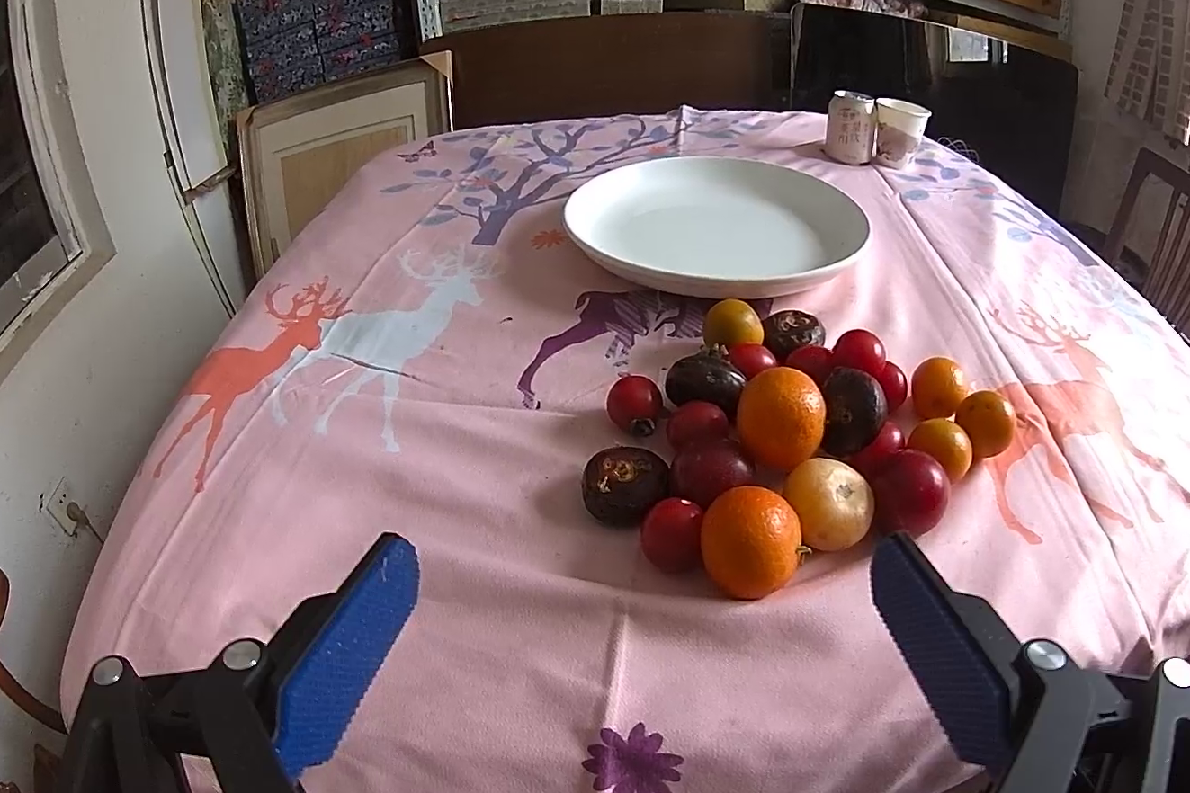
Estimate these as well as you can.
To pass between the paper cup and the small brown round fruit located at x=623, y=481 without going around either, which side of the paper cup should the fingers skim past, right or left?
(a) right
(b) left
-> (b) left
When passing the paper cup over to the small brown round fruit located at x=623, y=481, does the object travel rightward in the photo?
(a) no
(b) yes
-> (a) no
